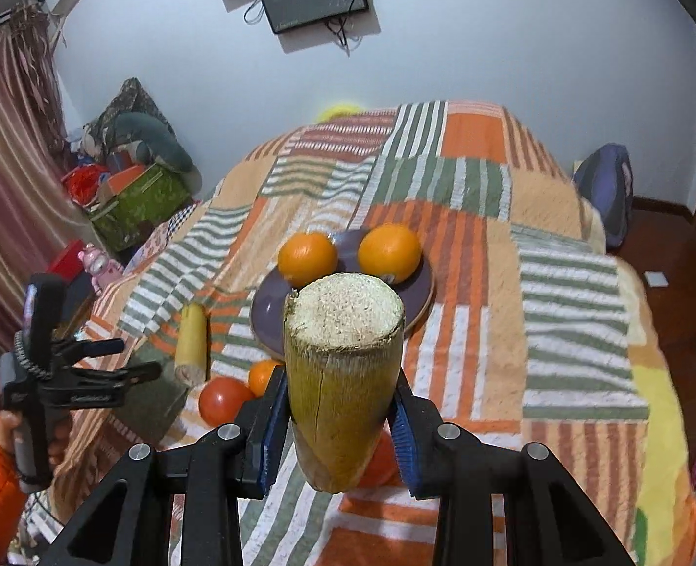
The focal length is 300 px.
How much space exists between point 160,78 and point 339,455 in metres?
1.78

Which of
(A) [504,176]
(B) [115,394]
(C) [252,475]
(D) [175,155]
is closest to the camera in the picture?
(C) [252,475]

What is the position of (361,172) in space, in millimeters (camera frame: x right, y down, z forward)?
(23, -177, 465)

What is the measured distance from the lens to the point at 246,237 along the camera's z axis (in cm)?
44.7

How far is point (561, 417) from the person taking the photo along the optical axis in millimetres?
169

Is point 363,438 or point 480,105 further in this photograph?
point 480,105

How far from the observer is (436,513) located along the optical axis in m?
0.15

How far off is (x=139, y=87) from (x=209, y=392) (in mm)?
1718

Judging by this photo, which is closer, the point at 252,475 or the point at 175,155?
the point at 252,475

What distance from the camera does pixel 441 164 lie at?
434 millimetres

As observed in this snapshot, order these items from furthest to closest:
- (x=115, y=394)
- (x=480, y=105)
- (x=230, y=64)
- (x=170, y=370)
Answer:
1. (x=230, y=64)
2. (x=480, y=105)
3. (x=170, y=370)
4. (x=115, y=394)

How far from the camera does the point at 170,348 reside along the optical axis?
32.5 centimetres

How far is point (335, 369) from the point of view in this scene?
0.08 metres

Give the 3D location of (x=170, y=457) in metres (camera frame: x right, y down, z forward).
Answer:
(-0.049, 0.048, 0.063)

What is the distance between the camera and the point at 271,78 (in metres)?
1.09

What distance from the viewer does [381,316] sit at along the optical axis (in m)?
0.09

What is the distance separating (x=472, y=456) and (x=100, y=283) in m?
1.15

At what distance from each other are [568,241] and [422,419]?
0.39 metres

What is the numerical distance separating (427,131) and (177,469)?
1.975 ft

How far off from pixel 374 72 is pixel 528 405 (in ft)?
4.21

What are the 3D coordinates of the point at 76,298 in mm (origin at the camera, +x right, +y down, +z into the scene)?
(-963, 35, 752)

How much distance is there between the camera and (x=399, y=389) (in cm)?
9.8

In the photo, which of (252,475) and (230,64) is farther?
(230,64)
